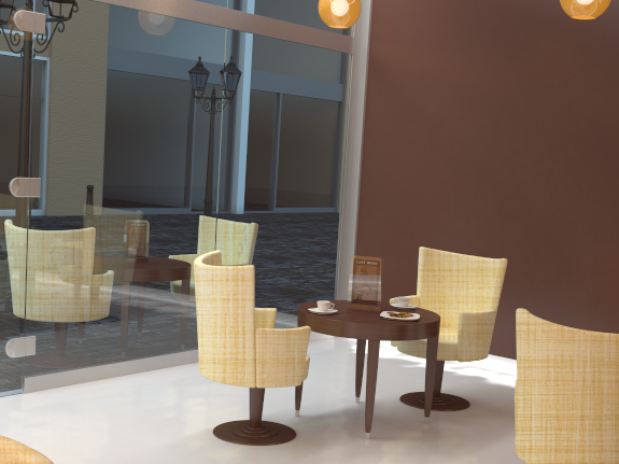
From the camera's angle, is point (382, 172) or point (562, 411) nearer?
point (562, 411)

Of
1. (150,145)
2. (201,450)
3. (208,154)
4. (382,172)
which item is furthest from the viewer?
(382,172)

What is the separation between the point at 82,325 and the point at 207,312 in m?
1.53

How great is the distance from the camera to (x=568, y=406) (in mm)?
3845

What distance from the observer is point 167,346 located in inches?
275

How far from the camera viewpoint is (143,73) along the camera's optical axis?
657cm

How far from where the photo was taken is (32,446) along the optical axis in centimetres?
504

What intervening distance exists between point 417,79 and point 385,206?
111 centimetres

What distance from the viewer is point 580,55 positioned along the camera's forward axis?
7.08 meters

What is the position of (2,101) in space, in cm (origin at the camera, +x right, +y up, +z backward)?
(-182, 77, -577)

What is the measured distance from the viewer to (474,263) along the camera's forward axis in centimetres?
660

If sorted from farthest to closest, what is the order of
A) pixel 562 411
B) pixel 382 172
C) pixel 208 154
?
pixel 382 172, pixel 208 154, pixel 562 411

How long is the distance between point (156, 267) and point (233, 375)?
6.21 feet

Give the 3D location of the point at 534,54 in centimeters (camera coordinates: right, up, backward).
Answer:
(174, 137, -734)

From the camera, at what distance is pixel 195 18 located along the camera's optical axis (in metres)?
6.87

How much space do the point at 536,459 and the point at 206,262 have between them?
7.56 ft

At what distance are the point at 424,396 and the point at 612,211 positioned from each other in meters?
2.16

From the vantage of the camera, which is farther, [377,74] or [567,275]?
[377,74]

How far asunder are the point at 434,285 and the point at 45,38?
3037 millimetres

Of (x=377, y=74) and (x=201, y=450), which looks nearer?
(x=201, y=450)

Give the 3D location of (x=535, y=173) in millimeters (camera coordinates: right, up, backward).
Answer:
(1752, 450, -7351)

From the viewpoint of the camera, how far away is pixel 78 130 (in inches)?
244

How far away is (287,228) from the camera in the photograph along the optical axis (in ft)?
25.9
